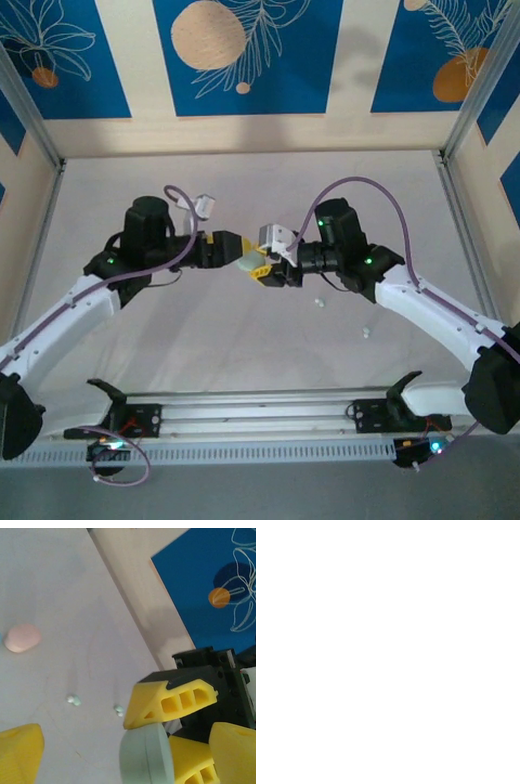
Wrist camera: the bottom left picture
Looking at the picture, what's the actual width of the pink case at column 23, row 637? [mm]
Close to 42 mm.
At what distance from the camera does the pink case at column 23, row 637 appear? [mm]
The depth is 344 mm.
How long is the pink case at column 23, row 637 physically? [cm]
Somewhere around 6.0 cm.
